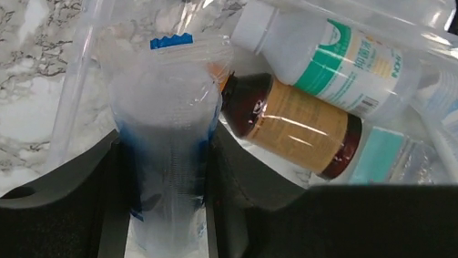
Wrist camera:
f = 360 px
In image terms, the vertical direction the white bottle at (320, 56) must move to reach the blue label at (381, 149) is down.
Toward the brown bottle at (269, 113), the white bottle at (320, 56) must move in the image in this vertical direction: down.
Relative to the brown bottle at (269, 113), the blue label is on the right in the image.
